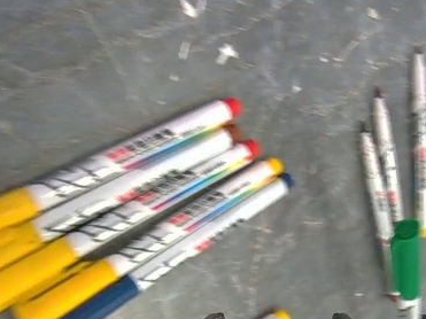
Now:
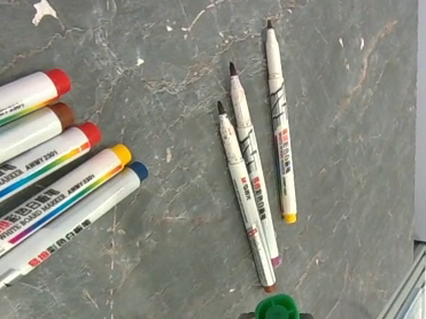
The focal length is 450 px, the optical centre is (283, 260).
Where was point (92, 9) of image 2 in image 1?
[262, 49]
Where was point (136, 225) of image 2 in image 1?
[279, 226]
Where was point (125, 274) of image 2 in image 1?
[267, 267]
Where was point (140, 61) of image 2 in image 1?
[297, 89]
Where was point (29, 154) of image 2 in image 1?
[205, 164]
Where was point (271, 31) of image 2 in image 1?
[418, 56]
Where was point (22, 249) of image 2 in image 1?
[192, 237]
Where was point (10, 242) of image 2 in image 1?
[186, 230]
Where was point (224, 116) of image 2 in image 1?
[365, 135]
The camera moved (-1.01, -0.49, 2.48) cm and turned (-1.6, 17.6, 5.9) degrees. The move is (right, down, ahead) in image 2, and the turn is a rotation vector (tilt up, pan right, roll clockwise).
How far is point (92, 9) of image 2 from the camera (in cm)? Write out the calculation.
Same point in image 1: (262, 49)
Lens distortion: small
With the camera's turn undone = (262, 49) rotated by (1.6, -17.6, -5.9) degrees = (91, 28)
Disparity in y = 28 - 9 = 19 px
Pixels from centre = 28 - 260 = -232 px
Depth = (focal length * move down - pixels from centre * move ahead) / disparity = (450 * (-0.49) - (-232) * 2.48) / 19 = (-220.5 - (-575.36)) / 19 = 354.86 / 19 = 18.7 cm
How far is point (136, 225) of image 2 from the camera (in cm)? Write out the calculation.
Same point in image 1: (279, 226)
Lens distortion: small
With the camera's turn undone = (279, 226) rotated by (1.6, -17.6, -5.9) degrees = (131, 219)
Disparity in y = 219 - 225 = -6 px, too small to triangulate
Depth by eye ~ 21.6 cm
